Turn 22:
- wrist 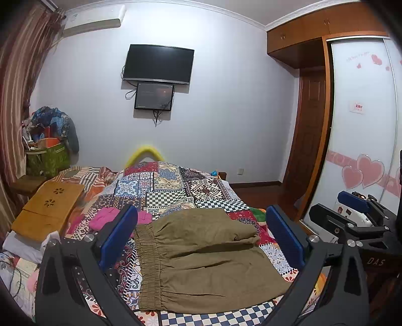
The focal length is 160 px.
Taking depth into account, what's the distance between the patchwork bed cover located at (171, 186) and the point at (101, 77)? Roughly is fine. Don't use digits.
one hundred forty-six centimetres
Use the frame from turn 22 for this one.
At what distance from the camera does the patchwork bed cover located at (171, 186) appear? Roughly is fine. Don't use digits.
eighty-two centimetres
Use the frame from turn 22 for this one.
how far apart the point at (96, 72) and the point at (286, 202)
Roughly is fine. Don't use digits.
two hundred eighty-six centimetres
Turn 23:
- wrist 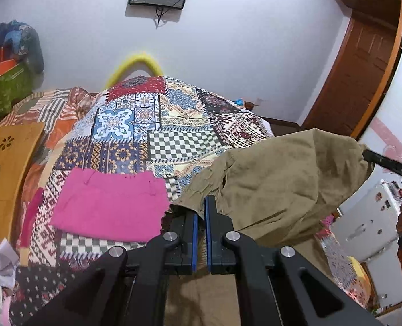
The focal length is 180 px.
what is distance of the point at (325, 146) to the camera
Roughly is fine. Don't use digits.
eighteen centimetres
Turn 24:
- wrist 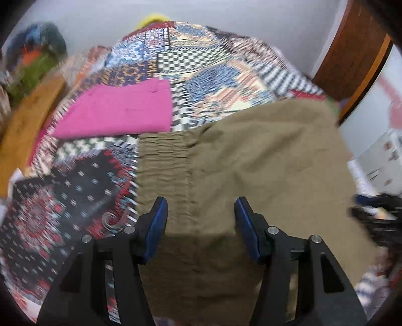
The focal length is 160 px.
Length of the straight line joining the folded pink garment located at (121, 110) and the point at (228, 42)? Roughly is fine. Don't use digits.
forty centimetres
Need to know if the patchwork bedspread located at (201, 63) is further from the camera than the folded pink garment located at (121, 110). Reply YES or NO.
YES
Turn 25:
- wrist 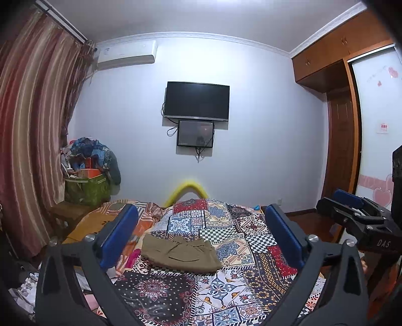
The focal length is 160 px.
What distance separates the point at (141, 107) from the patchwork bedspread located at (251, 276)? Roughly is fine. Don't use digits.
one hundred eighty-three centimetres
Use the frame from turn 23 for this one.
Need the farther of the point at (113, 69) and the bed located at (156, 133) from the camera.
the point at (113, 69)
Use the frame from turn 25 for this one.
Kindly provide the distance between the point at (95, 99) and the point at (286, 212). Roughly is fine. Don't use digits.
three hundred fourteen centimetres
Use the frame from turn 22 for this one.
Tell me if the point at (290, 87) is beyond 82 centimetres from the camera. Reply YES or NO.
YES
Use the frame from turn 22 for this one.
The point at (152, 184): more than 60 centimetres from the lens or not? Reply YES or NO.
YES
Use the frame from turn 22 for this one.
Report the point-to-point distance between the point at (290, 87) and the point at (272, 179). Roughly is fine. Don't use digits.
one hundred fifty-six centimetres
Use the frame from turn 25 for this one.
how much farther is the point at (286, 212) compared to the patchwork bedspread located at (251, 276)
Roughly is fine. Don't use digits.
one hundred fifty-five centimetres
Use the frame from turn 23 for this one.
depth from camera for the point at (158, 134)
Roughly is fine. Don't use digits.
fifty centimetres
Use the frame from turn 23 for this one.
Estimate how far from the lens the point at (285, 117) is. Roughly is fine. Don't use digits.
two hundred eight centimetres
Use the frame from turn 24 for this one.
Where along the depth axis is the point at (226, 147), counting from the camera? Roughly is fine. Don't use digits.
sixteen centimetres
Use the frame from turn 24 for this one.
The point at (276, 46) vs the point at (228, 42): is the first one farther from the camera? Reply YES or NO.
YES
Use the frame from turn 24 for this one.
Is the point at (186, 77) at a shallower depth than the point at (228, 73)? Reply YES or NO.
NO
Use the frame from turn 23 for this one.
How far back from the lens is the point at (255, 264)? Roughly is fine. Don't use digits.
six centimetres
